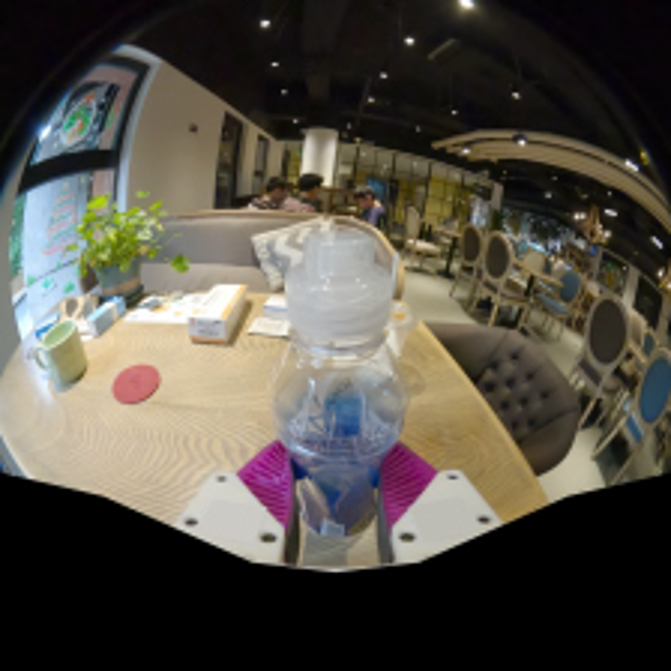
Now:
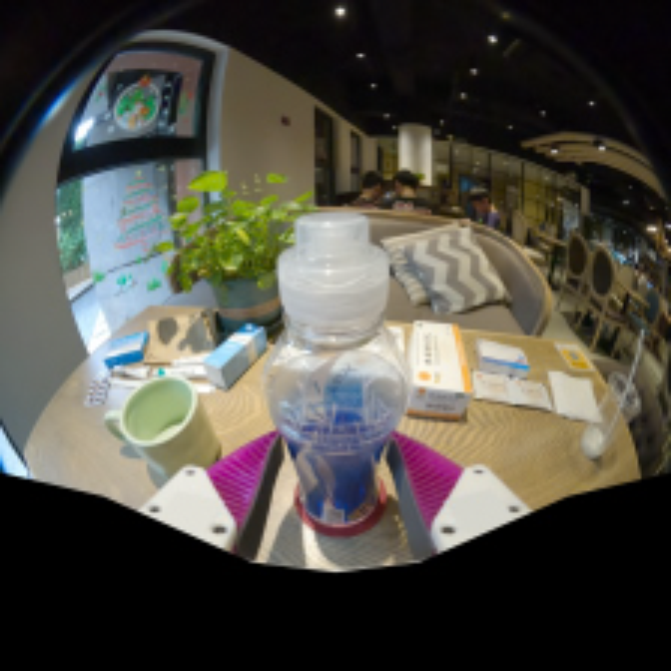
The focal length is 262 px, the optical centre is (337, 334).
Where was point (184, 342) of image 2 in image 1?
[80, 314]
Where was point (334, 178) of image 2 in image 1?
[235, 181]
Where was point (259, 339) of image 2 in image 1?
[120, 307]
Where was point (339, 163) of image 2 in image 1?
[243, 167]
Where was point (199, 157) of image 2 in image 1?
[112, 168]
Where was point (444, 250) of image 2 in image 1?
[303, 241]
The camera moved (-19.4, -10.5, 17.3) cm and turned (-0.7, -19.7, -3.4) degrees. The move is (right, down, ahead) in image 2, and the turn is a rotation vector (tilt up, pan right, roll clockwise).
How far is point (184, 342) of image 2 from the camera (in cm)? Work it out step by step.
Same point in image 1: (80, 314)
Lens distortion: too large to triangulate
Depth by eye ≈ 42.4 cm
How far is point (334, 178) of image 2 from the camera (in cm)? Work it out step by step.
Same point in image 1: (235, 181)
Lens distortion: too large to triangulate
Depth by eye ≈ 402.3 cm
